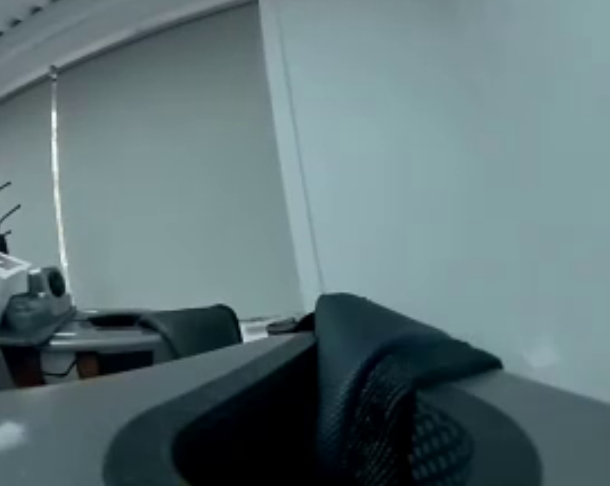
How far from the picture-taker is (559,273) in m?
1.14

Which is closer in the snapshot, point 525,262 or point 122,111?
point 525,262

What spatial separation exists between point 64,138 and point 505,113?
2.92 m

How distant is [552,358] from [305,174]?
1.46m

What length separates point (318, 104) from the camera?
1607 millimetres

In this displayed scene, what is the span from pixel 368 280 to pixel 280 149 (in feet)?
2.58

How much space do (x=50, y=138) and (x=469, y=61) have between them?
2.98 meters

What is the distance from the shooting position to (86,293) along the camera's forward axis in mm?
2317

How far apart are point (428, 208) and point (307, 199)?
595 millimetres

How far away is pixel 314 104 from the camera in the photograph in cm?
161.2

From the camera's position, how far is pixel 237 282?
2.00 meters

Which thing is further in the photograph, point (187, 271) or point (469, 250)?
point (187, 271)

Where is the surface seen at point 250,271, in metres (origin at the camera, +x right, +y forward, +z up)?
(-0.309, 1.969, -0.164)

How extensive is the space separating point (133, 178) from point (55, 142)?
0.90 m

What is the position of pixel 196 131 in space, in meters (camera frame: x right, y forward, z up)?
(-0.669, 1.962, 0.661)

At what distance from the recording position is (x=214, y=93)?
6.262ft

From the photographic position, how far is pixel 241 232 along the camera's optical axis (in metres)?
1.96

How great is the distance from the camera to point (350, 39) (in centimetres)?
153.2

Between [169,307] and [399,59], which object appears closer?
[399,59]

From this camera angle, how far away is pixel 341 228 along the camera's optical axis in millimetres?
1652

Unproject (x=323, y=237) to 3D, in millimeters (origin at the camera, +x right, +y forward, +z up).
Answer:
(88, 1678, 26)
